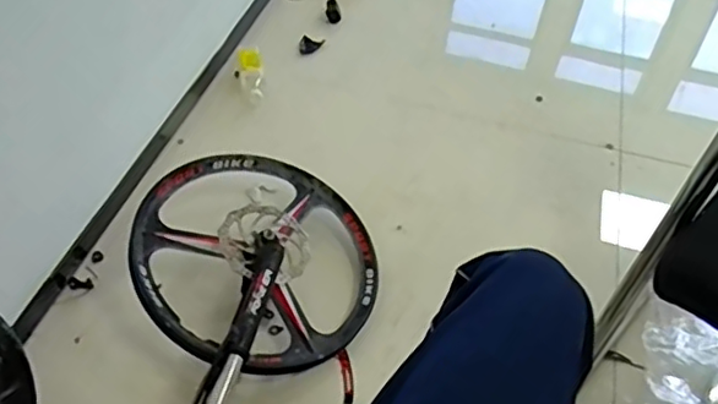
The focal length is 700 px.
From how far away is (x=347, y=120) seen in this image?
1513mm

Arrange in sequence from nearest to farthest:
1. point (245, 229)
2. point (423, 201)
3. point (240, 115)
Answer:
point (245, 229) < point (423, 201) < point (240, 115)

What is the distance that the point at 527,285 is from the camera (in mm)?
595

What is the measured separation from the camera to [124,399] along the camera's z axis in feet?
3.448

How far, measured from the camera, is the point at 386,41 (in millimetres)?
1742

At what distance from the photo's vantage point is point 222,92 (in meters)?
1.543

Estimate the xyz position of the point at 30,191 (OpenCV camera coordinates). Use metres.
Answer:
(-0.511, -0.016, 1.090)

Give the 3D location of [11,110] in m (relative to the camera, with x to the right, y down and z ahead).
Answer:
(-0.510, -0.134, 1.029)

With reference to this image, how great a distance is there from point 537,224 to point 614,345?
0.271 metres

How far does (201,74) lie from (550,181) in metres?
0.785

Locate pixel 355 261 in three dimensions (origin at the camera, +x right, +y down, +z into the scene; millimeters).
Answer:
(-5, 104, 1229)

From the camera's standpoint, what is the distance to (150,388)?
106.7 centimetres

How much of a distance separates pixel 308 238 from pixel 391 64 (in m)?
0.657

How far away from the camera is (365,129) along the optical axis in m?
1.497

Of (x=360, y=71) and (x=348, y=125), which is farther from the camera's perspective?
(x=360, y=71)

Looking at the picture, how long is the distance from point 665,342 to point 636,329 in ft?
0.164

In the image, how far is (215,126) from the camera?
1.477 m

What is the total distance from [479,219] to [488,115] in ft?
1.138

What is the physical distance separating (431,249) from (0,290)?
0.713 meters

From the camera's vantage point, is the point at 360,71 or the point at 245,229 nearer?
the point at 245,229

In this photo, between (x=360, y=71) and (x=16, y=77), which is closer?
(x=16, y=77)

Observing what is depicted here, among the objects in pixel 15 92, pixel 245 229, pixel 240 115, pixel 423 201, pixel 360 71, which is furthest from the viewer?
pixel 360 71

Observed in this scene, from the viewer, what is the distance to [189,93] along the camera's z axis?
1497mm
